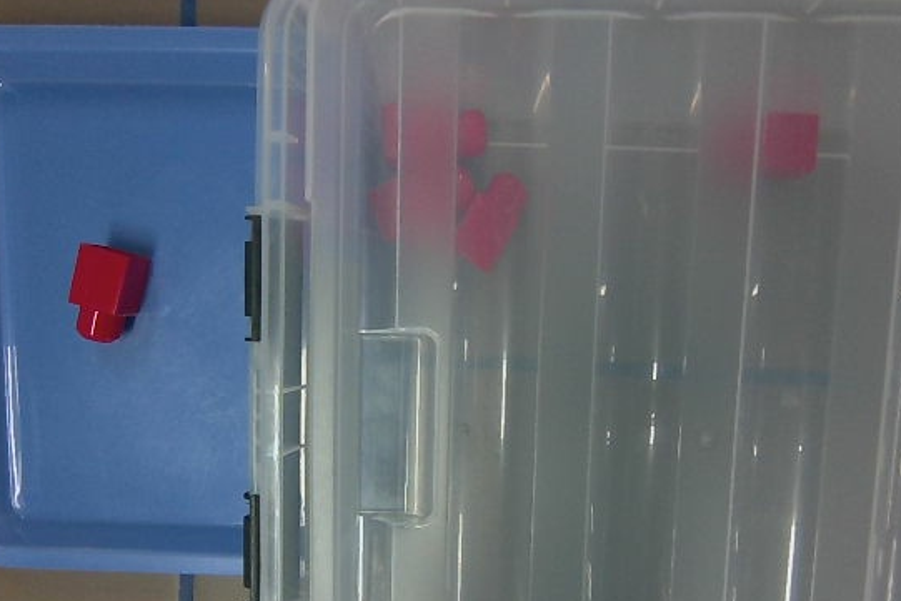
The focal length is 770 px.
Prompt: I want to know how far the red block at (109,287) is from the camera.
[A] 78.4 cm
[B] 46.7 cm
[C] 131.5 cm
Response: [B]

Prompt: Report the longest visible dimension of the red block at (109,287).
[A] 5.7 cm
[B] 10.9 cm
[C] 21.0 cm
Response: [A]

